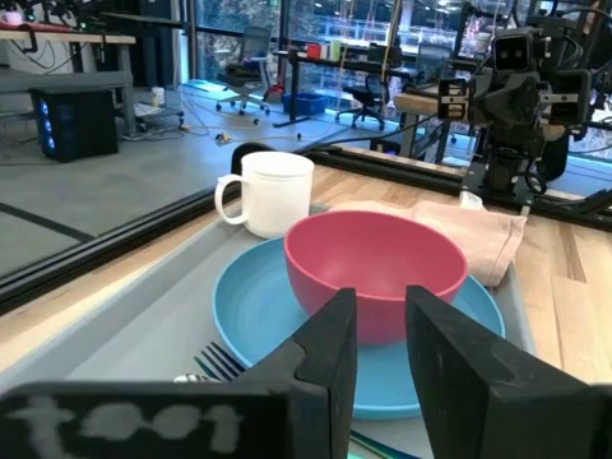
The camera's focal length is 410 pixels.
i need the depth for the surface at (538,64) The depth is 1.6 feet.
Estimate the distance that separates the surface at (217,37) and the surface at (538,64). My estimate is 16.7 feet.
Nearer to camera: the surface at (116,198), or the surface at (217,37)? That would be the surface at (116,198).
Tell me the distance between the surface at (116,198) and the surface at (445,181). Around 8.2 feet, point to point.
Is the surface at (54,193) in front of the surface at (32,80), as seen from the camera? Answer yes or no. Yes.
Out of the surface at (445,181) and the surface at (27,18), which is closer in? It looks like the surface at (445,181) is nearer.
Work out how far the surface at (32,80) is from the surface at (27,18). Looks like 1.9 feet.
